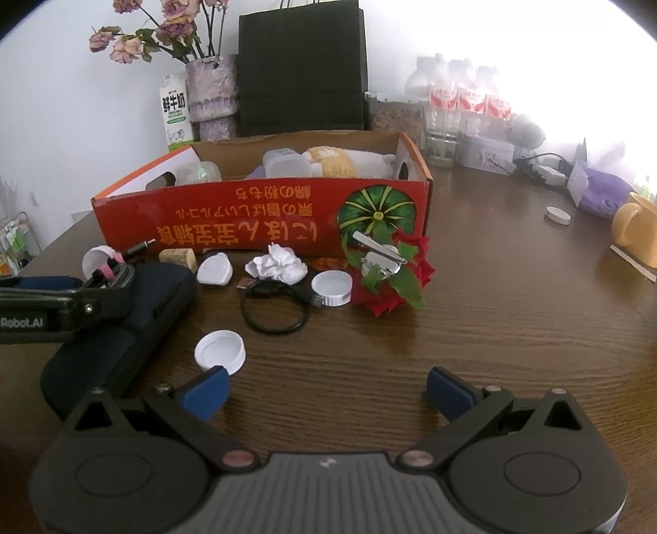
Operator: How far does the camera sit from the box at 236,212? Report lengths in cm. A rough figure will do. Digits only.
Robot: 23
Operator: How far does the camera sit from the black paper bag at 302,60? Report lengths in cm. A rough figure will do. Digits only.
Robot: 45
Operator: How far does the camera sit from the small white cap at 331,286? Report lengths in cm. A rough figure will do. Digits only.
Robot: 21
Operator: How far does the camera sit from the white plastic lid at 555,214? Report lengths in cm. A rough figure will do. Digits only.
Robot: 32
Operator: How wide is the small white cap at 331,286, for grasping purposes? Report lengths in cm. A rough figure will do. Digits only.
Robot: 3
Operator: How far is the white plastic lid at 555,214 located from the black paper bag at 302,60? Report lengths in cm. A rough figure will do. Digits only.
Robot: 50
